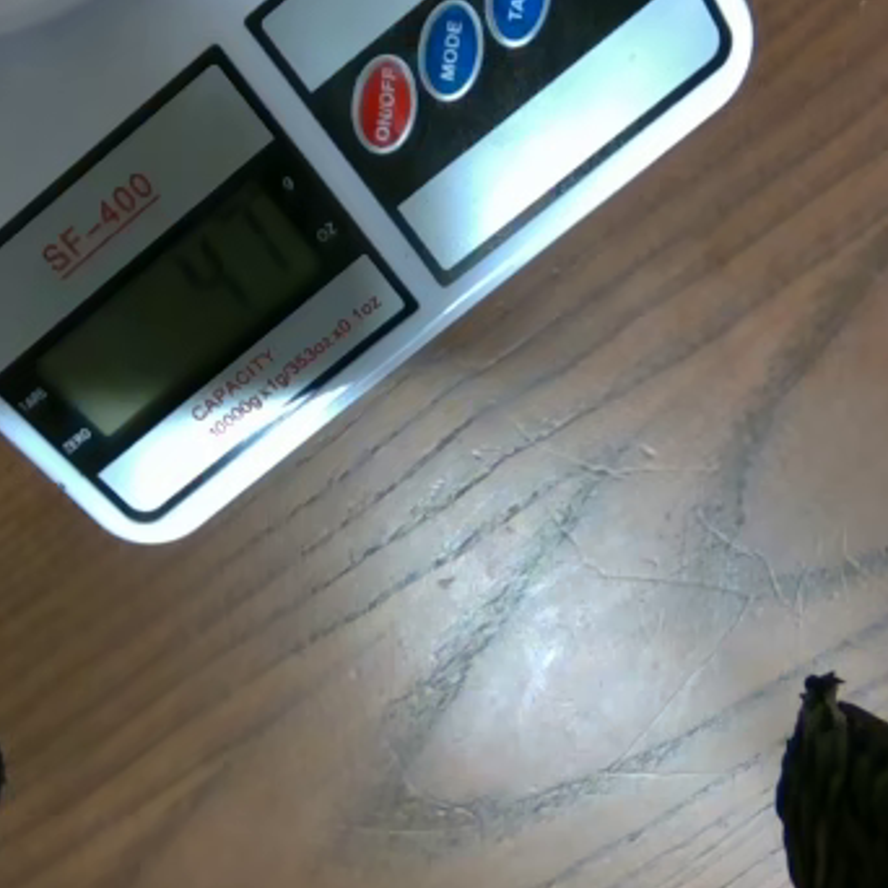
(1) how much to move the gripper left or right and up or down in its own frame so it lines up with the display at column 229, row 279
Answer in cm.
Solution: Move 2.9 cm left and 3.4 cm up.
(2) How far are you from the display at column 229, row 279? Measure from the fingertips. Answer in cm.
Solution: Roughly 8.8 cm.
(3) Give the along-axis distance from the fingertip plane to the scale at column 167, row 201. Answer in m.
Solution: Still 0.076 m.
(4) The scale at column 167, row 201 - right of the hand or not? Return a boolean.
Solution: False
